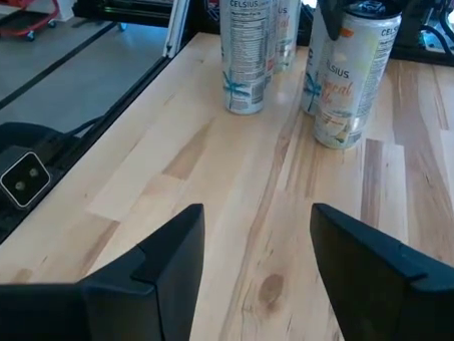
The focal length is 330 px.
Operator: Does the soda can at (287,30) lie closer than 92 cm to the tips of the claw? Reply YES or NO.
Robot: YES
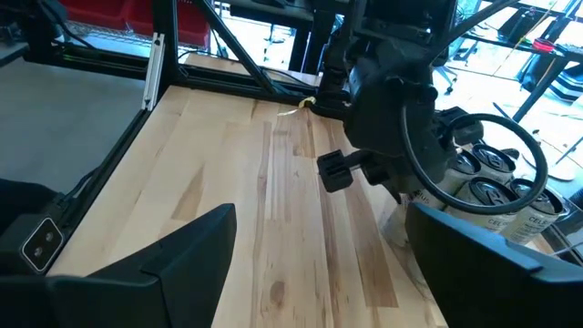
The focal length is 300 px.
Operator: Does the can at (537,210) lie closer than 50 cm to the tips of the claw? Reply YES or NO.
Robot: YES
